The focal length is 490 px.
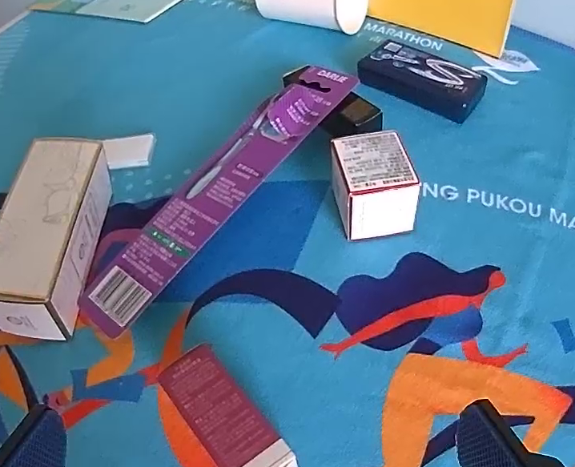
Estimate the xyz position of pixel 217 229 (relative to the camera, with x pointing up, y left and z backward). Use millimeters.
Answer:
(2, 38, -270)

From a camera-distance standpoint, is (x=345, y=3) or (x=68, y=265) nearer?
(x=68, y=265)

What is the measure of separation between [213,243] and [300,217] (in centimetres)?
5.4

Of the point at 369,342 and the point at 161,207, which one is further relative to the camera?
the point at 161,207

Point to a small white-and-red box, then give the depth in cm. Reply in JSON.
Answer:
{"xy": [375, 184], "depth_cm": 25.2}

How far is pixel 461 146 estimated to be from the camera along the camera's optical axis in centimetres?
32.4

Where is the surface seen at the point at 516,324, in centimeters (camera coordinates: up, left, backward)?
(-4.6, -12.3, -24.0)

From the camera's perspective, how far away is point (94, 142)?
0.917 ft

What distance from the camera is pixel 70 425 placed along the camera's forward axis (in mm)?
223

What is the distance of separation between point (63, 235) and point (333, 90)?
0.194 meters

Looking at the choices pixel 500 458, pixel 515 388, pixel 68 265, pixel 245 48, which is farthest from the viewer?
pixel 245 48

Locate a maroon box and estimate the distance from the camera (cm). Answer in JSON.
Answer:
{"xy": [225, 420], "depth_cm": 19.3}

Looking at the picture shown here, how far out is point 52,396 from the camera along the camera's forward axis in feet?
0.766

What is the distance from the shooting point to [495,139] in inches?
12.84

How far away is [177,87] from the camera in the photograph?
391 mm

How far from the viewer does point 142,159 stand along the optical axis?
0.331 meters

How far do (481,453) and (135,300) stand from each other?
20.1 cm

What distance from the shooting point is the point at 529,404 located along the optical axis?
213 mm
